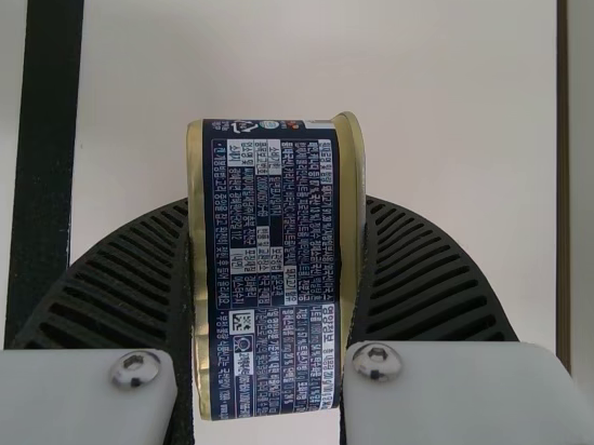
Prompt: What's the camera-distance offset of the point at (529, 163) beyond the can seen at (277, 274) in inches? No need to be exact.
Response: 7

Prompt: Depth reading at the point at (177, 38) in inches? No need to be exact.
Response: 9

Prompt: Is the point at (172, 286) more distant from the camera than 2 inches? Yes or no?
Response: yes

Prompt: Give an estimate of the distance between the can seen at (277, 274) and the point at (576, 48). Answer in inches. No need to be exact.
Response: 12

Prompt: Find the real distance, not the image one, between the point at (581, 227) and the point at (172, 286). Answer in inches. No need to be exact.
Response: 13

Prompt: In this photo, does the point at (576, 48) lie less than 30 inches from the point the shot was taken from? Yes or no?
Response: yes

Prompt: Of the point at (213, 207) and the point at (581, 227), which lies nearer to the camera?
Response: point at (213, 207)

Prompt: What's the distance from my viewpoint to the point at (539, 135) in inches? No need to be exact.
Response: 11

